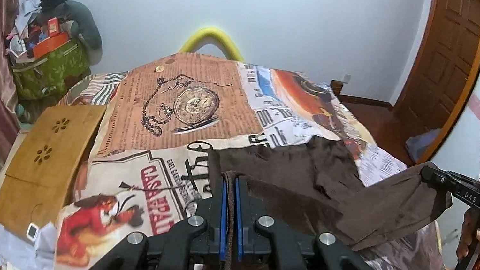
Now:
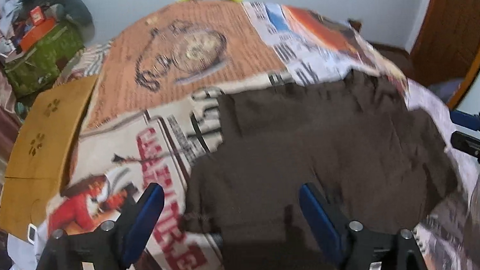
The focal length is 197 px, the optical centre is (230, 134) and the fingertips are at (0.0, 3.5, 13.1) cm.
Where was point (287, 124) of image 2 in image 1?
[256, 177]
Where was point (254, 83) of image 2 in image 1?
[236, 142]
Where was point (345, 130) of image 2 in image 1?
[294, 184]
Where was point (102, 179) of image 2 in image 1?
[113, 199]
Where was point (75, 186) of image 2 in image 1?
[87, 200]
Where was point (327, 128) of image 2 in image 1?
[283, 183]
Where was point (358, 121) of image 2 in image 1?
[306, 178]
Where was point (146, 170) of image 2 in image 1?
[149, 197]
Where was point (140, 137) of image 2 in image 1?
[144, 171]
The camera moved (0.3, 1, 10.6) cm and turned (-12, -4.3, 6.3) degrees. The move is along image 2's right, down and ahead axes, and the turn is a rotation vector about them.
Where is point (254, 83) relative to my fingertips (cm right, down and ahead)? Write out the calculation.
In image 1: (236, 142)
Lens distortion: too large to triangulate
Estimated depth ≈ 34.5 cm
Right of the camera ≈ 4.3 cm
Down from the camera ≈ -9.2 cm
Offset = (right, down, depth) − fingertips = (4.3, -9.2, 34.5) − (0.0, 3.5, 13.1) = (4.3, -12.7, 21.4) cm
Is that point where the fingertips would close? no
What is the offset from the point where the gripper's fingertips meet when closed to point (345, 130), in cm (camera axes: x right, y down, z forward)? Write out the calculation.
In image 1: (294, 184)
Lens distortion: too large to triangulate
Estimated depth ≈ 19.9 cm
Right of the camera ≈ 13.1 cm
Down from the camera ≈ -0.5 cm
Offset = (right, down, depth) − fingertips = (13.1, -0.5, 19.9) − (0.0, 3.5, 13.1) = (13.1, -4.0, 6.8) cm
Is that point where the fingertips would close? no
